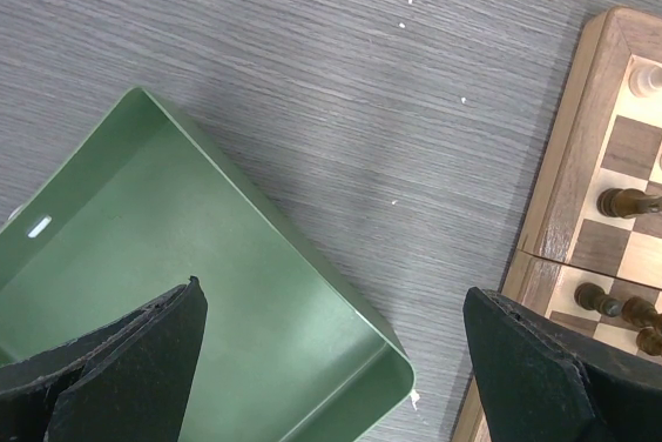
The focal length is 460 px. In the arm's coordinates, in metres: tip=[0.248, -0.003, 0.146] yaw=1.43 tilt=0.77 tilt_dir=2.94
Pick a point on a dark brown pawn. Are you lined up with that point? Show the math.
Dark brown pawn: pixel (649, 341)
Where the gripper would land if lowered straight down: (325, 247)
Gap right in the image ≈ 0.188 m
Gap up in the image ≈ -0.052 m
Image right, in the arm's axes = (cos(yaw), sin(yaw)) = (cos(1.43), sin(1.43)) = (0.140, 0.990)
Image up, in the arm's axes = (-sin(yaw), cos(yaw)) = (-0.990, 0.140)
Move = gap right · image right + gap up · image up = 0.188 · (0.140, 0.990) + (-0.052) · (-0.990, 0.140) = (0.078, 0.179) m
New position = tip + move = (0.248, -0.003) + (0.078, 0.179) = (0.326, 0.176) m
Distance to move = √(0.078² + 0.179²) = 0.195 m
Lined up (within 0.02 m)? 0.195 ≥ 0.02, so no
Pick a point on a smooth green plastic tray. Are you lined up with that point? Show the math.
Smooth green plastic tray: pixel (149, 208)
Where the gripper would land if lowered straight down: (325, 247)
Gap right in the image ≈ -0.103 m
Gap up in the image ≈ 0.023 m
Image right, in the arm's axes = (cos(yaw), sin(yaw)) = (cos(1.43), sin(1.43)) = (0.140, 0.990)
Image up, in the arm's axes = (-sin(yaw), cos(yaw)) = (-0.990, 0.140)
Move = gap right · image right + gap up · image up = -0.103 · (0.140, 0.990) + 0.023 · (-0.990, 0.140) = (-0.037, -0.099) m
New position = tip + move = (0.248, -0.003) + (-0.037, -0.099) = (0.211, -0.102) m
Distance to move = √((-0.037)² + (-0.099)²) = 0.106 m
Lined up (within 0.02 m)? 0.106 ≥ 0.02, so no
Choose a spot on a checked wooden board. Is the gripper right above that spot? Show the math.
Checked wooden board: pixel (610, 135)
Where the gripper would land if lowered straight down: (325, 247)
Gap right in the image ≈ 0.158 m
Gap up in the image ≈ 0.066 m
Image right, in the arm's axes = (cos(yaw), sin(yaw)) = (cos(1.43), sin(1.43)) = (0.140, 0.990)
Image up, in the arm's axes = (-sin(yaw), cos(yaw)) = (-0.990, 0.140)
Move = gap right · image right + gap up · image up = 0.158 · (0.140, 0.990) + 0.066 · (-0.990, 0.140) = (-0.043, 0.166) m
New position = tip + move = (0.248, -0.003) + (-0.043, 0.166) = (0.205, 0.163) m
Distance to move = √((-0.043)² + 0.166²) = 0.171 m
Lined up (within 0.02 m)? 0.171 ≥ 0.02, so no
